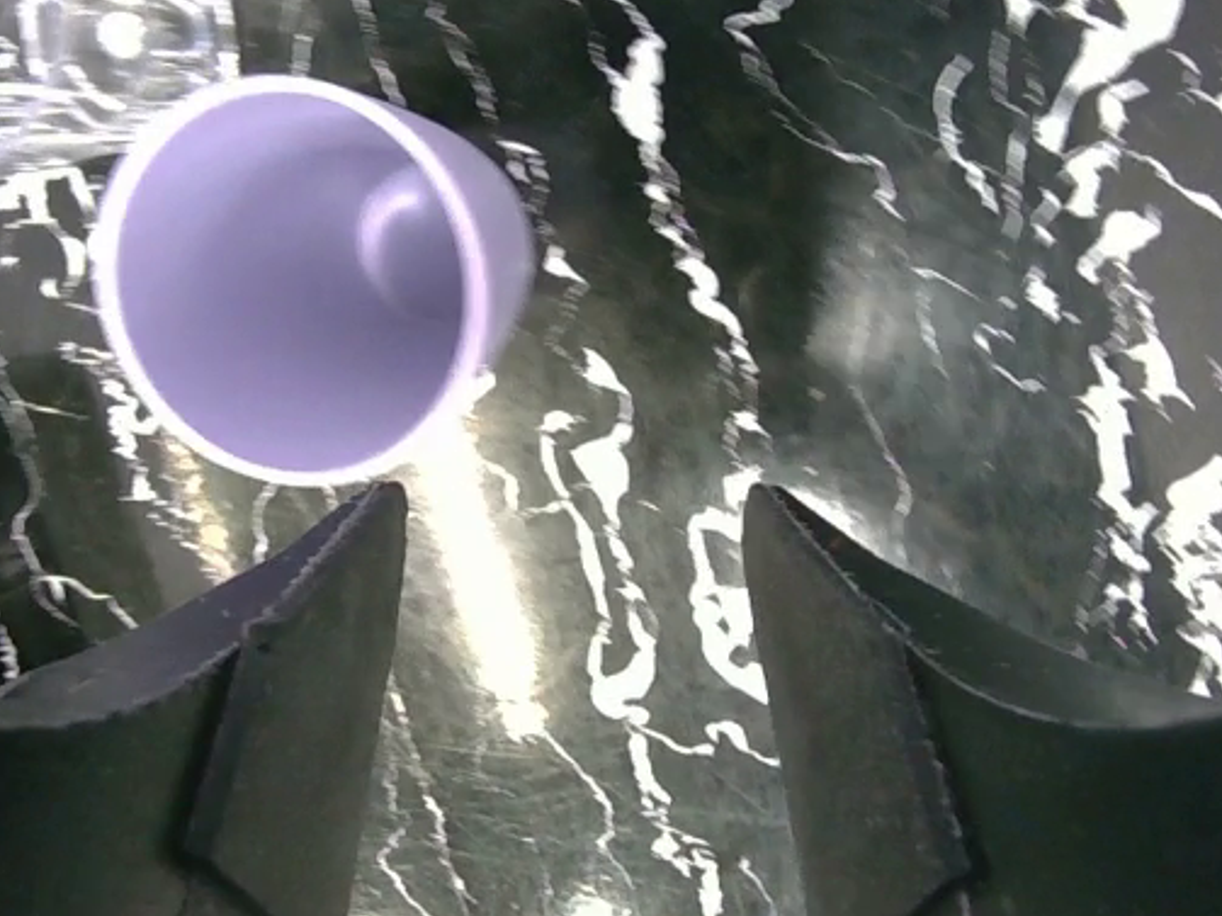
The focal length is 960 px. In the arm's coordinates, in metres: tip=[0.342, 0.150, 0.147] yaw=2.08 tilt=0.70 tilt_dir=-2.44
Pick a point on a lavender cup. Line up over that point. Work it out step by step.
Lavender cup: at (317, 258)
Going straight down, the gripper lands at: (653, 366)
Offset right in the picture ≈ -0.087 m
Offset up in the picture ≈ 0.033 m
Picture right, in the arm's axes = (cos(yaw), sin(yaw)) = (cos(2.08), sin(2.08)) = (-0.487, 0.873)
Picture up, in the arm's axes = (-sin(yaw), cos(yaw)) = (-0.873, -0.487)
Move = offset right × picture right + offset up × picture up = -0.087 × (-0.487, 0.873) + 0.033 × (-0.873, -0.487) = (0.014, -0.092) m
New position = tip + move = (0.342, 0.150) + (0.014, -0.092) = (0.356, 0.058) m
Length of the move = √(0.014² + (-0.092)²) = 0.093 m
Lined up before the move (within 0.02 m)? 0.093 ≥ 0.02, so no
